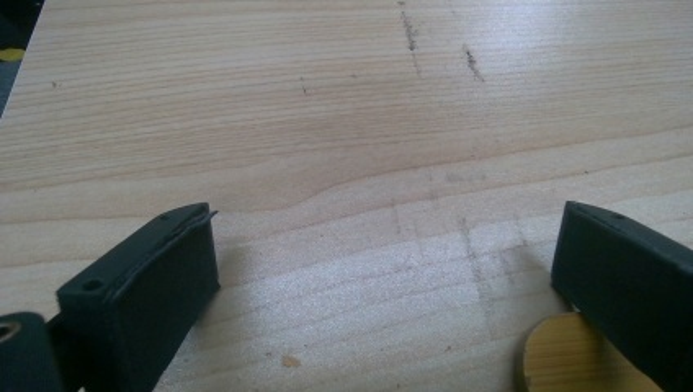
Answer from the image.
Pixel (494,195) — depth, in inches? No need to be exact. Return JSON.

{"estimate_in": 4}

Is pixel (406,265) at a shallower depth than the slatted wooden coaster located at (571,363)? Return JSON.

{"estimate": false}

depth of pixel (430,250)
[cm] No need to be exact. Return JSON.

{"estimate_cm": 10}

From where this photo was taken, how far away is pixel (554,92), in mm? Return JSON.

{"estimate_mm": 127}

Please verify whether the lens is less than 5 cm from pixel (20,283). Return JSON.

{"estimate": false}

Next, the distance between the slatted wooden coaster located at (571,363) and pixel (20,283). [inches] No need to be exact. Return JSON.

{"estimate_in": 6}

